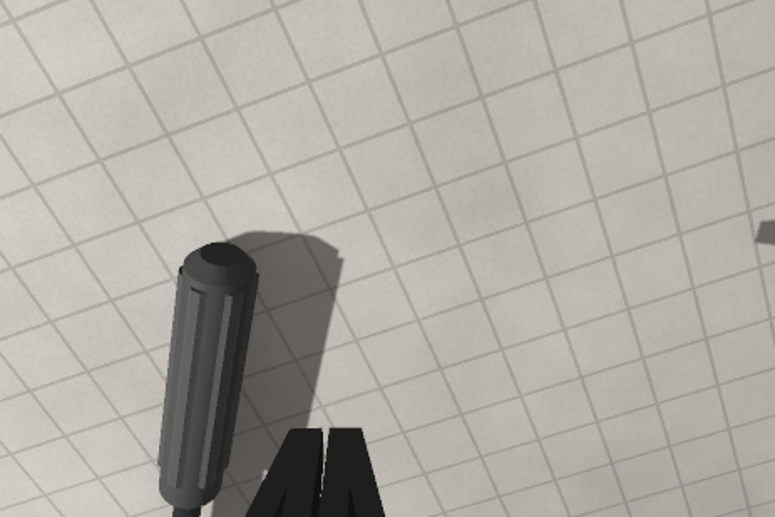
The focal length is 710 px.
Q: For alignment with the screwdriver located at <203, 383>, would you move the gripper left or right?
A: In this image, the screwdriver located at <203, 383> sits on the gripper's left.
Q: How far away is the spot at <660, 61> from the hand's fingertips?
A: Distance from the claw tips to the spot at <660, 61> is estimated at 0.096 m.
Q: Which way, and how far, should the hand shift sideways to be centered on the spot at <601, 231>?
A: The horizontal offset in the image from the tool tip to the spot at <601, 231> is 0.056 m to the right.
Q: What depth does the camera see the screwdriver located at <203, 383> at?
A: Seen from the camera, the screwdriver located at <203, 383> lies at a depth of 0.154 m.
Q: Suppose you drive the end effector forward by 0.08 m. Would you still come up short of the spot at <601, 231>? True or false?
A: false
